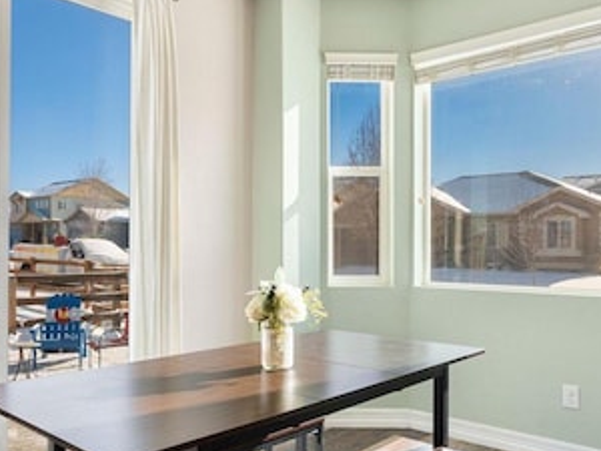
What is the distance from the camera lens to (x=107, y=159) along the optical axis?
3041 millimetres

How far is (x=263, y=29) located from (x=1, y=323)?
2333mm

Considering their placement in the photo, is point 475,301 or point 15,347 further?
point 475,301

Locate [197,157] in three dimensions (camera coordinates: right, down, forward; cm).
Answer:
(-60, -38, 342)

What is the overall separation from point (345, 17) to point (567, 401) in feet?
8.64

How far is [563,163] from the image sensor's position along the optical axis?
11.6 ft

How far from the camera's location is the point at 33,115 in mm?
2727

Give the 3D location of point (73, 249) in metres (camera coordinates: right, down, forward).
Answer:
(-1.14, 0.12, 2.87)

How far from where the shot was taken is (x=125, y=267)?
306cm

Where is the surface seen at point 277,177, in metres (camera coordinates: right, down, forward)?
(-0.16, -0.28, 3.67)

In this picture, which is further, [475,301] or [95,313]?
[475,301]

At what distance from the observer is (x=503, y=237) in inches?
146

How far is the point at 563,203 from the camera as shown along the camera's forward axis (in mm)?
3531

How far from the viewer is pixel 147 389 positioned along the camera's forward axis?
166 cm

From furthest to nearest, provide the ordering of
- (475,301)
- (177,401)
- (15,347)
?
(475,301)
(15,347)
(177,401)

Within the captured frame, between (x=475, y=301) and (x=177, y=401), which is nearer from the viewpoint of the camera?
(x=177, y=401)

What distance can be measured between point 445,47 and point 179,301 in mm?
2228

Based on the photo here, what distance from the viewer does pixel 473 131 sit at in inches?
152

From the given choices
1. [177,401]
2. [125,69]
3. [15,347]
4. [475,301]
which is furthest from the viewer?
[475,301]

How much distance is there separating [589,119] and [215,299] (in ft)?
7.42

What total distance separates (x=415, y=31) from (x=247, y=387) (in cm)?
297

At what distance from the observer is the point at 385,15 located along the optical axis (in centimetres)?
402

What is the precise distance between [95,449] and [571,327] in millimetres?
2896
